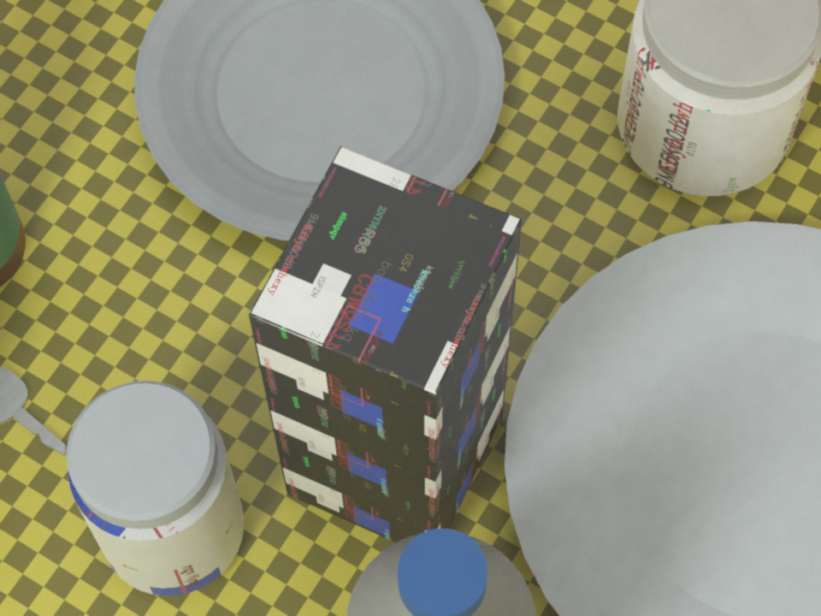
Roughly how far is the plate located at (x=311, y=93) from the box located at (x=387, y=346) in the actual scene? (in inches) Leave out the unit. 11.9
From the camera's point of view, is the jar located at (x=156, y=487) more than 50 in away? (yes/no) no
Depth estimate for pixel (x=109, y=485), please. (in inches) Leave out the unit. 29.2
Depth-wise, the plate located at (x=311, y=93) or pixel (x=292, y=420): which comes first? pixel (x=292, y=420)
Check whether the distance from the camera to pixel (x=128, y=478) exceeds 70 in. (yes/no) no
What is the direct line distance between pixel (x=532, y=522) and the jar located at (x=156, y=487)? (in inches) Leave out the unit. 7.1
